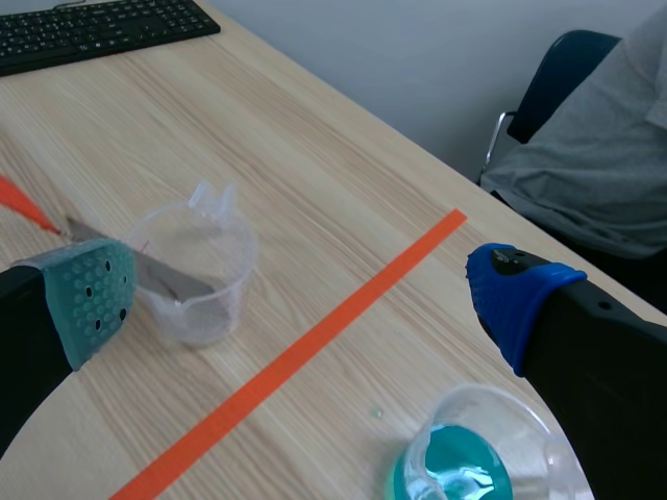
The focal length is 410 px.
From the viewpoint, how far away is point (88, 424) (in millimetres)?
284

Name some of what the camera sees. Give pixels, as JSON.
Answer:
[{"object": "beaker", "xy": [469, 459]}, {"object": "clear cup", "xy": [197, 276]}]

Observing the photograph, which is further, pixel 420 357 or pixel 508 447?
pixel 420 357

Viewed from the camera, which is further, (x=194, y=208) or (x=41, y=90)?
(x=41, y=90)

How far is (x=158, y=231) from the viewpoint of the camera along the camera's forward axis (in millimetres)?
310

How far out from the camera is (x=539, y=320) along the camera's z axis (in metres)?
0.089

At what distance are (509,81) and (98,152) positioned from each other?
2.721ft

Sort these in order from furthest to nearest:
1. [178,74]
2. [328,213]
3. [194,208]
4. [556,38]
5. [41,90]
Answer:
[556,38] → [178,74] → [41,90] → [328,213] → [194,208]

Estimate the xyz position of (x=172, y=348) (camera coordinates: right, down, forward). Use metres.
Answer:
(-0.135, 0.081, 0.328)

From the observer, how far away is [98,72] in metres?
0.530

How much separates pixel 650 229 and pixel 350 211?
540mm

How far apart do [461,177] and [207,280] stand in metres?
0.351

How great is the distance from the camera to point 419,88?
0.900 metres

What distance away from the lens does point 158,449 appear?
11.17 inches

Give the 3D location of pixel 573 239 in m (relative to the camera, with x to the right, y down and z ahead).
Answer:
(0.412, -0.016, 0.711)

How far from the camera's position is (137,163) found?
44.6 centimetres

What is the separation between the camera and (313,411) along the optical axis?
0.319m

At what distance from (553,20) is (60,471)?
101.2 centimetres
